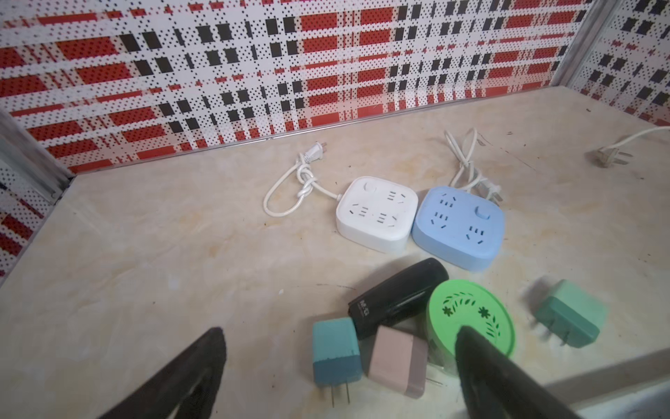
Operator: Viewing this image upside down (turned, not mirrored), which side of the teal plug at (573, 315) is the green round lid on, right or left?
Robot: Right.
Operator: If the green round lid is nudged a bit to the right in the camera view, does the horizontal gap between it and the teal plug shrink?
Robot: Yes.
